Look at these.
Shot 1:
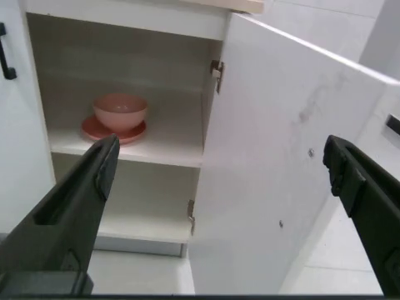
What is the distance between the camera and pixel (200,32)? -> 50.6 cm
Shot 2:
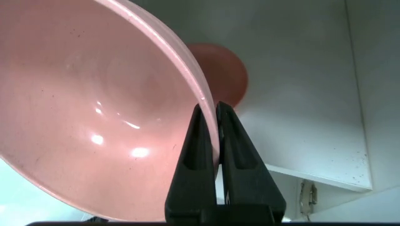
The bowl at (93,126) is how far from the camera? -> 15.9 cm
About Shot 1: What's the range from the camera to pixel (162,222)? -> 84.1 cm
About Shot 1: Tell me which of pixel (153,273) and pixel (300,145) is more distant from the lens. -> Pixel (153,273)
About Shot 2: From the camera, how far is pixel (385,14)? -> 25.4 cm
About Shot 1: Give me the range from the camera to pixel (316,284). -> 86.6 cm
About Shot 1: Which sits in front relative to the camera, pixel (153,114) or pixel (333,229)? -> Pixel (153,114)
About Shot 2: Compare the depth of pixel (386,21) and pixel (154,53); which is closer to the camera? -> Pixel (154,53)
